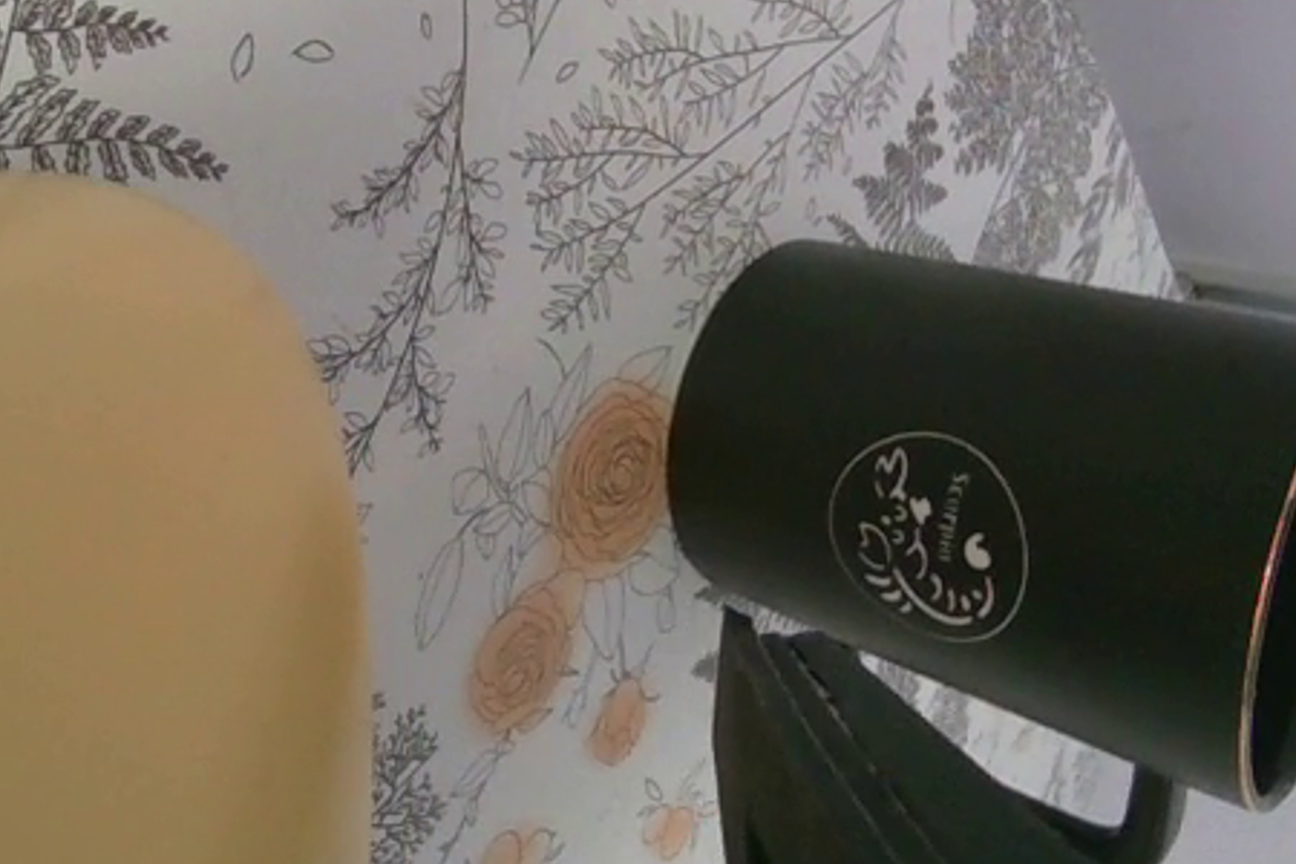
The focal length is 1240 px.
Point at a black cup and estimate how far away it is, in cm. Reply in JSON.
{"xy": [1038, 479], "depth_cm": 20.5}
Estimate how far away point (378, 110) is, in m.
0.195
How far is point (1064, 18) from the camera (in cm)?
36.1
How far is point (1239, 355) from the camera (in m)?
0.200
